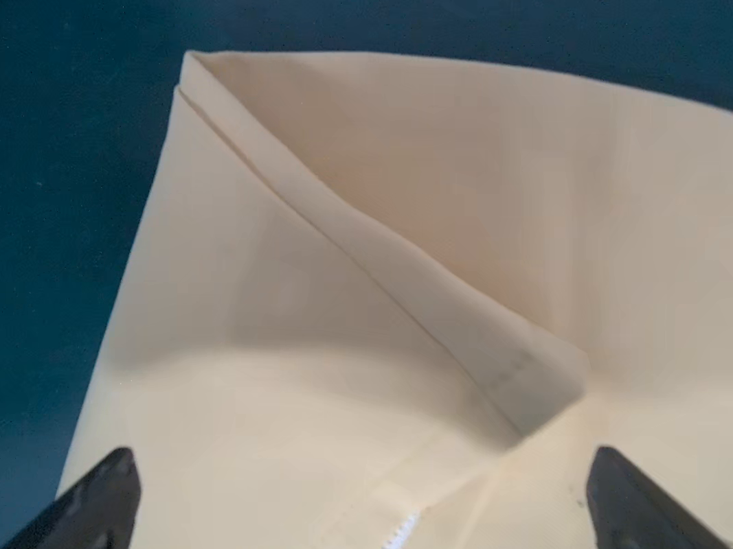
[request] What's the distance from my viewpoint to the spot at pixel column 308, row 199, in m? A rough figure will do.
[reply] 0.13 m
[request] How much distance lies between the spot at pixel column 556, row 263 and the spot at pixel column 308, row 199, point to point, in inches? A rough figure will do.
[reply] 3 in
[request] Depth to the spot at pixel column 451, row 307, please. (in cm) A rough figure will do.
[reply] 14 cm
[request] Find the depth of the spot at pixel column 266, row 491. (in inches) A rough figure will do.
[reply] 6 in
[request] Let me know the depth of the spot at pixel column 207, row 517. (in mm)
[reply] 154 mm
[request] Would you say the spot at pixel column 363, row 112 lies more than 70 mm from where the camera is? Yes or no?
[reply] Yes
